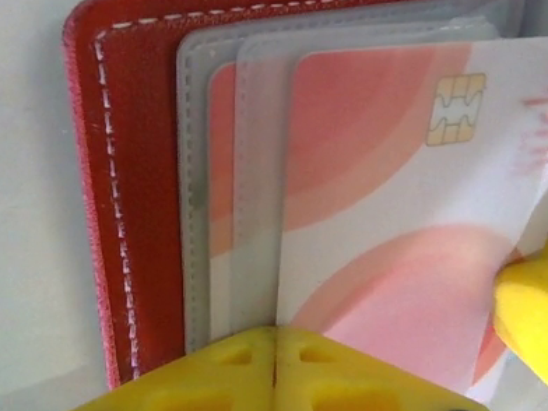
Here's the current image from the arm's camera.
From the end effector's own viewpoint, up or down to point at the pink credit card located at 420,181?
up

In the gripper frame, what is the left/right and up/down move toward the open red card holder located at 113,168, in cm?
left by 2.0 and up by 4.1

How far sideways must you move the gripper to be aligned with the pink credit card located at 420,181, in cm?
right by 2.3

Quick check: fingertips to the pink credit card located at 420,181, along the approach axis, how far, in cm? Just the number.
0.7

